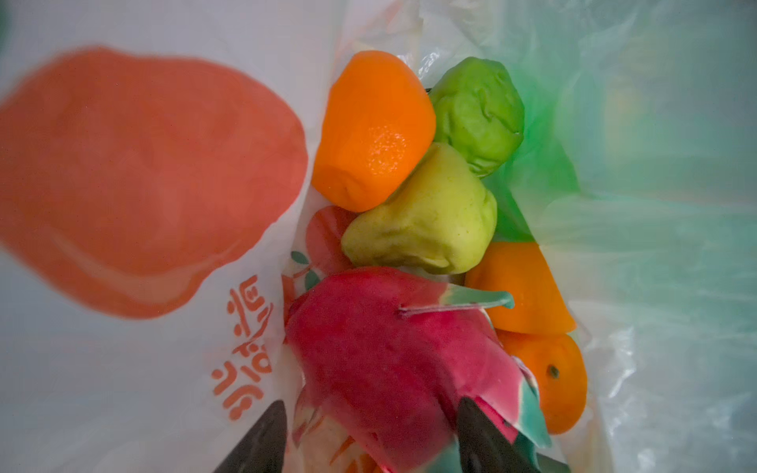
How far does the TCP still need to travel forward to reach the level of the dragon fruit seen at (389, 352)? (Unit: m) Approx. 0.011 m.
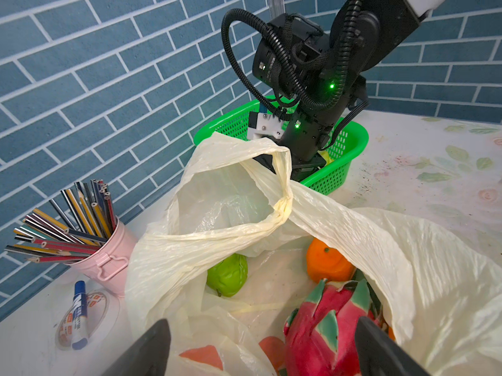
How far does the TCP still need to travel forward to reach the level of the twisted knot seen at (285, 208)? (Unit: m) Approx. 0.095 m.
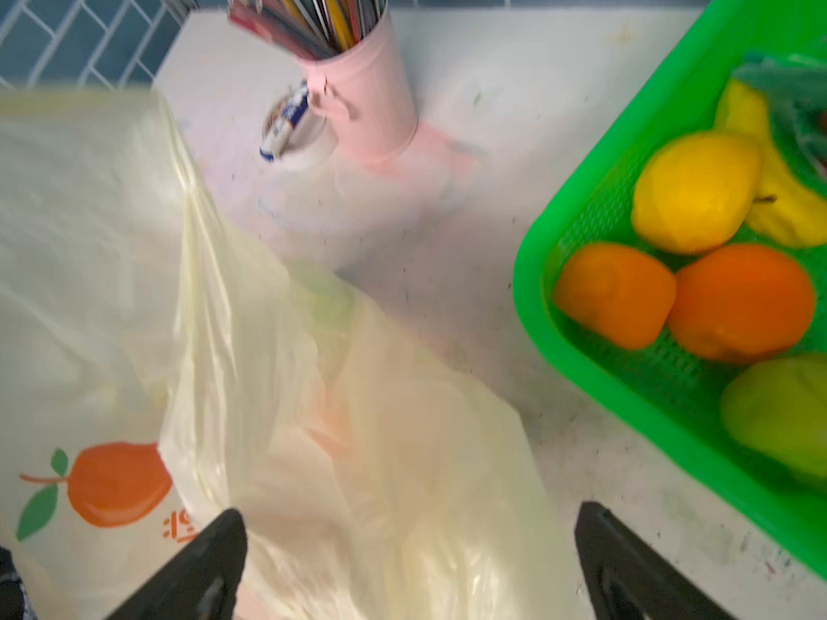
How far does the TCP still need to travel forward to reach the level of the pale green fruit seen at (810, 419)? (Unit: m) Approx. 0.081 m.
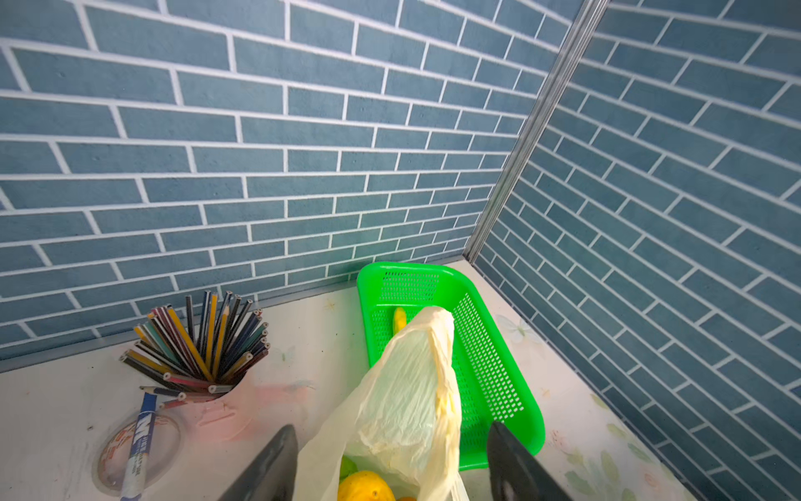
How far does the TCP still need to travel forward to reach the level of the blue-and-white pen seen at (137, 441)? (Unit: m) Approx. 0.165 m.
